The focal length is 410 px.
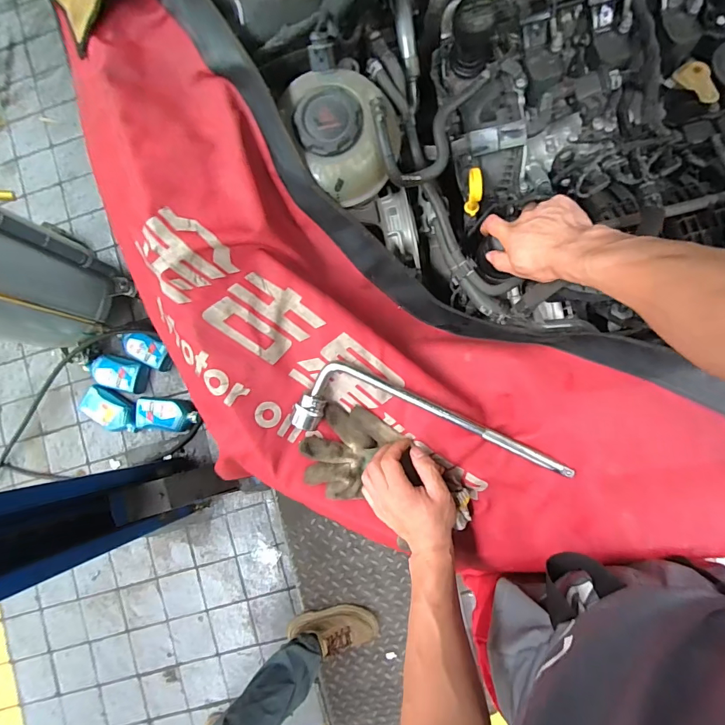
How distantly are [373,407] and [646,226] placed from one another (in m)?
0.419

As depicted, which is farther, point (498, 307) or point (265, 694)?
point (265, 694)

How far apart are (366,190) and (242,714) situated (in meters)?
1.116

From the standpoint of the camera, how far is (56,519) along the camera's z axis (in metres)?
1.029

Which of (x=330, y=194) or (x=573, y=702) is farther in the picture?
(x=330, y=194)

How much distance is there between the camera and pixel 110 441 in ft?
4.966

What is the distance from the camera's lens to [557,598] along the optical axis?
0.435 m

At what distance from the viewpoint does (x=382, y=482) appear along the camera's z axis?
0.501 meters

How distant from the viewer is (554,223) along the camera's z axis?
475 millimetres

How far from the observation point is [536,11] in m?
0.524

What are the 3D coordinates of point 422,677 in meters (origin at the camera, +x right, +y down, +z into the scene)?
(0.063, 0.324, 0.395)

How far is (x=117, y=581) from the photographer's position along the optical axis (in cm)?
138.6

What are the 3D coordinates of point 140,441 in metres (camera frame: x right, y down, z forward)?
(-0.799, 0.296, 1.497)

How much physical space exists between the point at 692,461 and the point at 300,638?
105.8 cm

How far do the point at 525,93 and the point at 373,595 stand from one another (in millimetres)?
1268

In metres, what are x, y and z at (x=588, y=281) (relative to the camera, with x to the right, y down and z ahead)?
(0.237, -0.083, 0.421)

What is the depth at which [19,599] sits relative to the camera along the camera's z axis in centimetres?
129.0

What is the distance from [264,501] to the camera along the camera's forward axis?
1.410 m

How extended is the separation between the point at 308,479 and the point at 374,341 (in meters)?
0.206

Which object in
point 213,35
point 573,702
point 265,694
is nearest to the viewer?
point 573,702

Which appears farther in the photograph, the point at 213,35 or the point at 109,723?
the point at 109,723

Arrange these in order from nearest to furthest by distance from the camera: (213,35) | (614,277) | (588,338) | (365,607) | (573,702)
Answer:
(573,702)
(614,277)
(213,35)
(588,338)
(365,607)

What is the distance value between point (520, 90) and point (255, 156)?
0.346 m
